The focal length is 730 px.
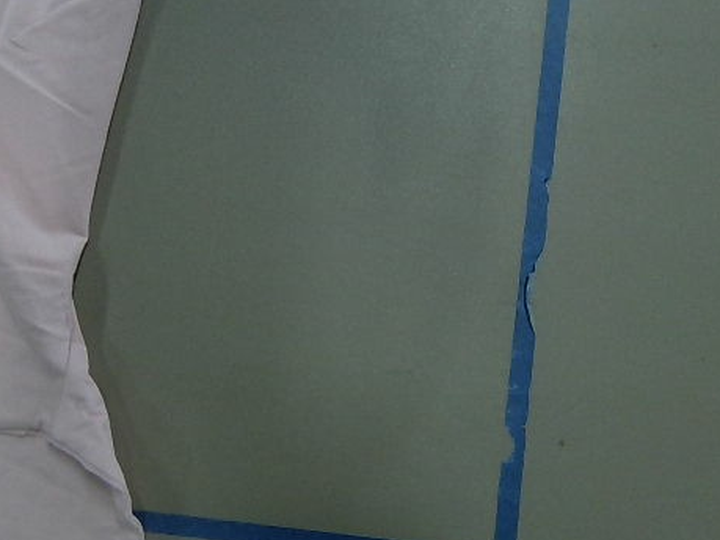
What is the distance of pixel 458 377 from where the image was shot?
0.336 m

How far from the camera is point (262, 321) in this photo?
0.336 meters

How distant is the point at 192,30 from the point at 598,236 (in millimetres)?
213

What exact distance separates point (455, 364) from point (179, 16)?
0.210 metres

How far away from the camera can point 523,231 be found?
1.114ft

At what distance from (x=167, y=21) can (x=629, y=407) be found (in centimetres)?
28.0

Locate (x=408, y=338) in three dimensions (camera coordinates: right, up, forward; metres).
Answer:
(0.022, -0.031, 0.336)

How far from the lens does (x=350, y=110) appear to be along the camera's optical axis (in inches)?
13.45

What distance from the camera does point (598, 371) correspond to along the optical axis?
337 mm

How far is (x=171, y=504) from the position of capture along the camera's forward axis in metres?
0.331

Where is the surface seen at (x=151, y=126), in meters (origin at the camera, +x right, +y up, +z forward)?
(-0.099, 0.068, 0.340)

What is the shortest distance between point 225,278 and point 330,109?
0.094 m

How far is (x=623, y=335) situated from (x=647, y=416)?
38 millimetres

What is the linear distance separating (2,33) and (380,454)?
269mm

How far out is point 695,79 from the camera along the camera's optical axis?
0.345 metres

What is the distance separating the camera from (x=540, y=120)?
343 millimetres

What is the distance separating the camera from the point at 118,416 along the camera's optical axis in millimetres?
333

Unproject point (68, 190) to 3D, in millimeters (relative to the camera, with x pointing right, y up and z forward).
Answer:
(-139, 38, 337)
